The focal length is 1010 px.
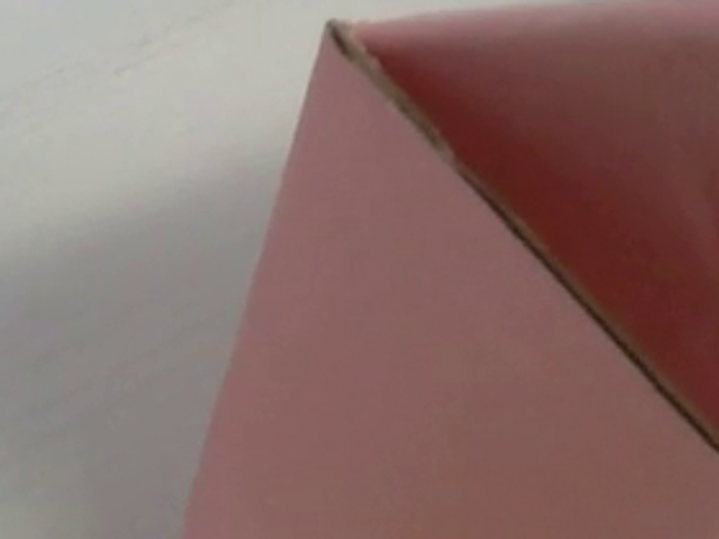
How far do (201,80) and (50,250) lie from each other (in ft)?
0.205

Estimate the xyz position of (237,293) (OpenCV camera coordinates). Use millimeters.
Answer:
(-26, 5, 214)

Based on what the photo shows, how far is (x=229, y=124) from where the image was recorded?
9.62 inches

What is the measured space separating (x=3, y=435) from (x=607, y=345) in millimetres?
152

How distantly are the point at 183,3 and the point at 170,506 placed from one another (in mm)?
142

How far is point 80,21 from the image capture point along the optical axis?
25.8cm

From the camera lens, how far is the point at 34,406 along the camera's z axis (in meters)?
0.189

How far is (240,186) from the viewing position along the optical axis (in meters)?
0.232

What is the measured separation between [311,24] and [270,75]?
0.024 meters

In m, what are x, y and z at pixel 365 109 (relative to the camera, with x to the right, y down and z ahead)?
(0.000, -0.011, 0.070)

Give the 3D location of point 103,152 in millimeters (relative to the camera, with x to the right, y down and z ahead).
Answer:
(-57, -26, 232)

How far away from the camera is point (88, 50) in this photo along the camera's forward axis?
0.828 feet

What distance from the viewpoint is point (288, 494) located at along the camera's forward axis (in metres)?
0.093

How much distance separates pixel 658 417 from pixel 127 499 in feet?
0.467

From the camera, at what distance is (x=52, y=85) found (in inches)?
9.56

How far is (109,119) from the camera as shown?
0.239 m

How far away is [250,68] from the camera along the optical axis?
0.258m
